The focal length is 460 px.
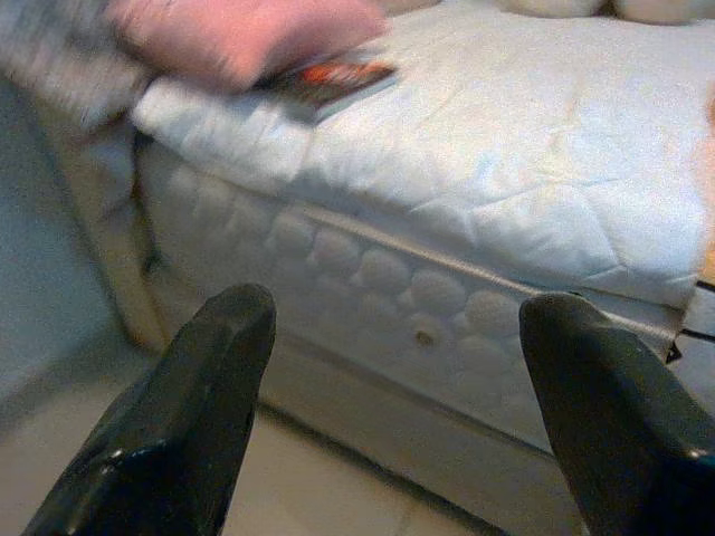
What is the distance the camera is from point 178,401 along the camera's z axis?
0.06m

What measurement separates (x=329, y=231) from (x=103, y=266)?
1.773ft

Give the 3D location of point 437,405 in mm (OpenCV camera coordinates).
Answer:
(103, 184, 614)

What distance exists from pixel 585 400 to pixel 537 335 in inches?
0.92

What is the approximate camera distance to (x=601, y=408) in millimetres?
69

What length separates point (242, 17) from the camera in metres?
0.62

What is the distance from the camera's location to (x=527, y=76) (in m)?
0.74

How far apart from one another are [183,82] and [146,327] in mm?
502

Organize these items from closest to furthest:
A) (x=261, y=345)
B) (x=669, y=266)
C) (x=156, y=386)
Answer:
(x=156, y=386) → (x=261, y=345) → (x=669, y=266)

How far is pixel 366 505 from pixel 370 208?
532 millimetres

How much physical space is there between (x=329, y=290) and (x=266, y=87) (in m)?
0.30

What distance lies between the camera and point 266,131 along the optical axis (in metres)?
0.59

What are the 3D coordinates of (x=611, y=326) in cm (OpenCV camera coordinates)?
(4.3, 1.0, 7.9)

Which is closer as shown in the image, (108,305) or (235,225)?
(235,225)

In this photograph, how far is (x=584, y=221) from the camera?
0.44m

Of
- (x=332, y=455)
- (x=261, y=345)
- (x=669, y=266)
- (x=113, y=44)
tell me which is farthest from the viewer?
(x=332, y=455)

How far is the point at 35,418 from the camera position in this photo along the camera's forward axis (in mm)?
851

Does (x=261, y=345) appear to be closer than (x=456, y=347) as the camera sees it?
Yes

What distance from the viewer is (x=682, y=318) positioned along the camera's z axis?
16.10 inches

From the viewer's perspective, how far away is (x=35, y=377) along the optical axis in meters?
0.86

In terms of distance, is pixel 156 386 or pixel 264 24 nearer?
pixel 156 386

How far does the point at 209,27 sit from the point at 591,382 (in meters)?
0.68

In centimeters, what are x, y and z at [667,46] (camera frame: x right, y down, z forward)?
(62.1, -45.3, 91.4)
